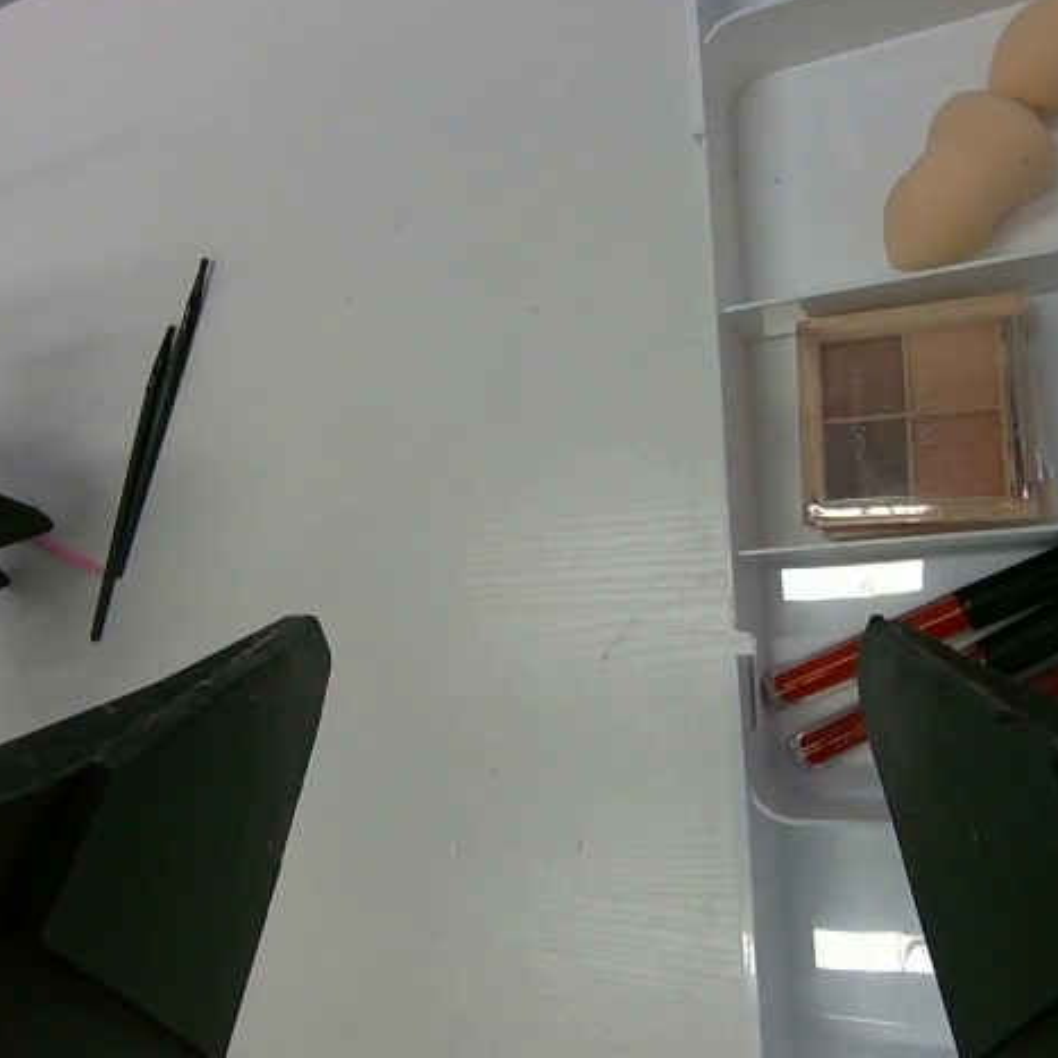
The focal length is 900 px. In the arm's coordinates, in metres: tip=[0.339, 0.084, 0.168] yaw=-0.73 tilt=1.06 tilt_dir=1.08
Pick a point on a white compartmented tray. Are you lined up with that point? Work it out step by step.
White compartmented tray: pixel (712, 109)
Where the gripper would land, going straight down: (790, 644)
Error right in the picture ~ -0.013 m
Error up in the picture ~ 0.182 m
Picture right, in the arm's axes = (cos(yaw), sin(yaw)) = (cos(-0.73), sin(-0.73)) = (0.745, -0.667)
Picture up, in the arm's axes = (-sin(yaw), cos(yaw)) = (0.667, 0.745)
Move = error right * picture right + error up * picture up = -0.013 * (0.745, -0.667) + 0.182 * (0.667, 0.745) = (0.112, 0.144) m
New position = tip + move = (0.339, 0.084) + (0.112, 0.144) = (0.451, 0.228) m
Length of the move = sqrt(0.112**2 + 0.144**2) = 0.182 m
Lined up (within 0.02 m)? 0.182 >= 0.02, so no
